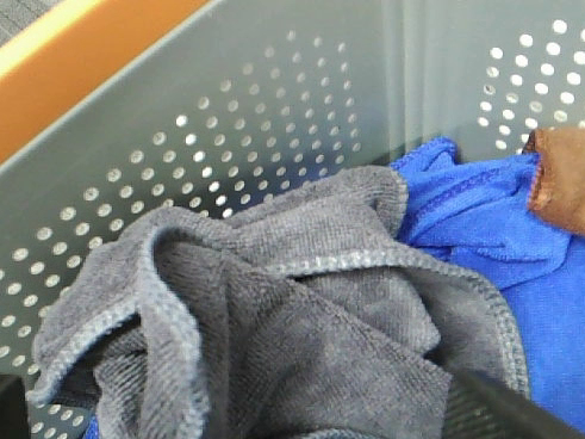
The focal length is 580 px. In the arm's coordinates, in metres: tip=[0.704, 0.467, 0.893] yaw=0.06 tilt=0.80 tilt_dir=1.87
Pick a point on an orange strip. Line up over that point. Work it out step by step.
Orange strip: at (13, 107)
Going straight down, the gripper lands at: (268, 438)
Error right in the picture ≈ -0.064 m
Error up in the picture ≈ 0.085 m
Picture right, in the arm's axes = (cos(yaw), sin(yaw)) = (cos(0.06), sin(0.06)) = (0.998, 0.060)
Picture up, in the arm's axes = (-sin(yaw), cos(yaw)) = (-0.060, 0.998)
Move = error right × picture right + error up × picture up = -0.064 × (0.998, 0.060) + 0.085 × (-0.060, 0.998) = (-0.069, 0.081) m
Goal = tip + move = (0.704, 0.467) + (-0.069, 0.081) = (0.635, 0.548) m
Distance to move = √((-0.069)² + 0.081²) = 0.106 m
Lined up before moving (within 0.02 m)? 0.106 ≥ 0.02, so no
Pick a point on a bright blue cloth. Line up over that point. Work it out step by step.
Bright blue cloth: at (560, 310)
Going straight down, the gripper lands at: (268, 438)
Error right in the picture ≈ 0.096 m
Error up in the picture ≈ 0.049 m
Picture right, in the arm's axes = (cos(yaw), sin(yaw)) = (cos(0.06), sin(0.06)) = (0.998, 0.060)
Picture up, in the arm's axes = (-sin(yaw), cos(yaw)) = (-0.060, 0.998)
Move = error right × picture right + error up × picture up = 0.096 × (0.998, 0.060) + 0.049 × (-0.060, 0.998) = (0.093, 0.055) m
Goal = tip + move = (0.704, 0.467) + (0.093, 0.055) = (0.797, 0.522) m
Distance to move = √(0.093² + 0.055²) = 0.108 m
Lined up before moving (within 0.02 m)? 0.108 ≥ 0.02, so no
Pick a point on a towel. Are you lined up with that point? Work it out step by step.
Towel: at (286, 359)
Going straight down, the gripper lands at: (268, 438)
Error right in the picture ≈ 0.005 m
Error up in the picture ≈ 0.020 m
Picture right, in the arm's axes = (cos(yaw), sin(yaw)) = (cos(0.06), sin(0.06)) = (0.998, 0.060)
Picture up, in the arm's axes = (-sin(yaw), cos(yaw)) = (-0.060, 0.998)
Move = error right × picture right + error up × picture up = 0.005 × (0.998, 0.060) + 0.020 × (-0.060, 0.998) = (0.004, 0.020) m
Goal = tip + move = (0.704, 0.467) + (0.004, 0.020) = (0.708, 0.487) m
Distance to move = √(0.004² + 0.020²) = 0.02040 m
Lined up (within 0.02 m)? 0.02040 ≥ 0.02, so no
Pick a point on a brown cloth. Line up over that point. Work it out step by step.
Brown cloth: at (578, 179)
Going straight down, the gripper lands at: (268, 438)
Error right in the picture ≈ 0.108 m
Error up in the picture ≈ 0.096 m
Picture right, in the arm's axes = (cos(yaw), sin(yaw)) = (cos(0.06), sin(0.06)) = (0.998, 0.060)
Picture up, in the arm's axes = (-sin(yaw), cos(yaw)) = (-0.060, 0.998)
Move = error right × picture right + error up × picture up = 0.108 × (0.998, 0.060) + 0.096 × (-0.060, 0.998) = (0.102, 0.102) m
Goal = tip + move = (0.704, 0.467) + (0.102, 0.102) = (0.806, 0.569) m
Distance to move = √(0.102² + 0.102²) = 0.144 m
Lined up before moving (within 0.02 m)? 0.144 ≥ 0.02, so no
